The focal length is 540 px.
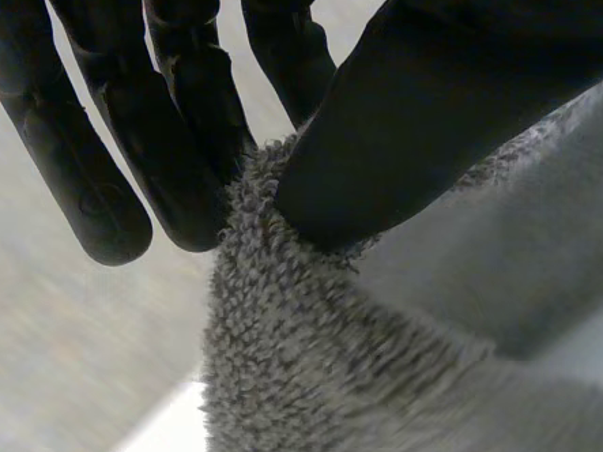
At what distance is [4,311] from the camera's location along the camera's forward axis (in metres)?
0.634

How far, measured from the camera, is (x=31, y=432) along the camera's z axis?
2.142 feet

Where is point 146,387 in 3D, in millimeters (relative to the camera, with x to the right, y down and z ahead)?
(-216, 225, 718)

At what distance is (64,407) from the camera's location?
0.670 meters

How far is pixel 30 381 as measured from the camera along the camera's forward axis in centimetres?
65.0

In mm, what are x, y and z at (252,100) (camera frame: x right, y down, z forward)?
(-71, -180, 774)

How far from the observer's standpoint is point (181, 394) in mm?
719

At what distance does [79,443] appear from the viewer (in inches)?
26.76

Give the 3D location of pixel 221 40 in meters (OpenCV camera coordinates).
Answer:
(-0.113, -0.258, 0.751)

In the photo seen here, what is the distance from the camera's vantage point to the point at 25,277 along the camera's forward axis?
64.4 centimetres

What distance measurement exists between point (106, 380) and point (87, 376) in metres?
0.026

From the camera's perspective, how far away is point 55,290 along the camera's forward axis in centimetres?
66.0

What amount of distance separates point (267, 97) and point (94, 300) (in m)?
0.375

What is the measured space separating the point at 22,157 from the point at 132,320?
252 millimetres

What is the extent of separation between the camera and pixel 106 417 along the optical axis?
0.695 metres
